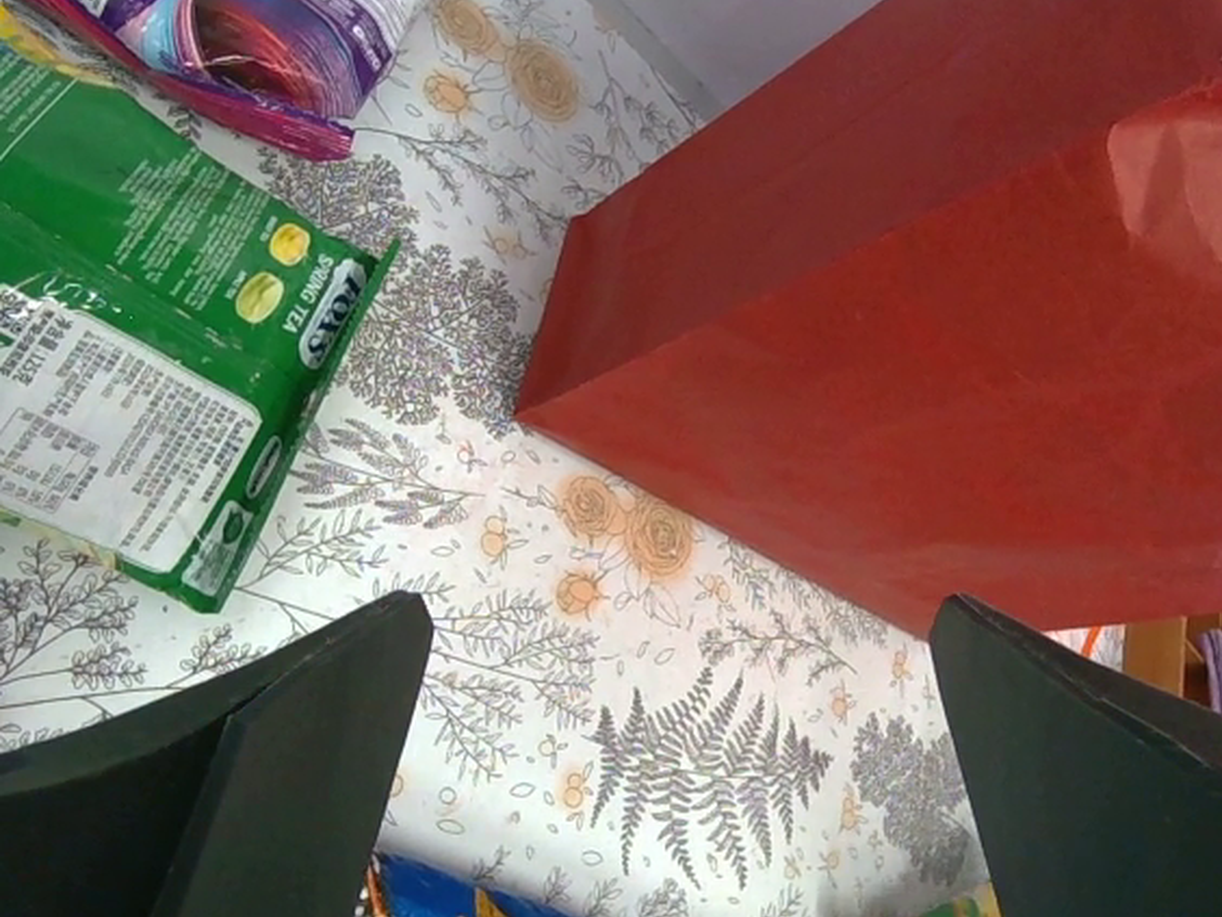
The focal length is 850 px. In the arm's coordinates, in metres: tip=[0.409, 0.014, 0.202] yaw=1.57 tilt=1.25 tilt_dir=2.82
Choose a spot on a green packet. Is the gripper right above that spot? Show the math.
Green packet: at (180, 317)
Going straight down, the gripper lands at: (303, 657)
Gap right in the picture: about -0.056 m
Gap up in the picture: about 0.097 m
Picture right, in the arm's axes = (cos(yaw), sin(yaw)) = (cos(1.57), sin(1.57)) = (0.001, 1.000)
Picture up, in the arm's axes = (-sin(yaw), cos(yaw)) = (-1.000, 0.001)
Move = gap right * picture right + gap up * picture up = -0.056 * (0.001, 1.000) + 0.097 * (-1.000, 0.001) = (-0.097, -0.056) m
Target = tip + move = (0.409, 0.014) + (-0.097, -0.056) = (0.312, -0.042) m
Distance to move = sqrt((-0.097)^2 + (-0.056)^2) = 0.112 m
Lined up (within 0.02 m)? 0.112 >= 0.02, so no
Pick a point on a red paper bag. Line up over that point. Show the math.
Red paper bag: at (969, 317)
Going straight down, the gripper lands at: (303, 657)
Gap right in the picture: about 0.100 m
Gap up in the picture: about 0.088 m
Picture right, in the arm's axes = (cos(yaw), sin(yaw)) = (cos(1.57), sin(1.57)) = (0.001, 1.000)
Picture up, in the arm's axes = (-sin(yaw), cos(yaw)) = (-1.000, 0.001)
Move = gap right * picture right + gap up * picture up = 0.100 * (0.001, 1.000) + 0.088 * (-1.000, 0.001) = (-0.088, 0.100) m
Target = tip + move = (0.409, 0.014) + (-0.088, 0.100) = (0.321, 0.114) m
Distance to move = sqrt((-0.088)^2 + 0.100^2) = 0.133 m
Already lined up (within 0.02 m)? 0.133 >= 0.02, so no
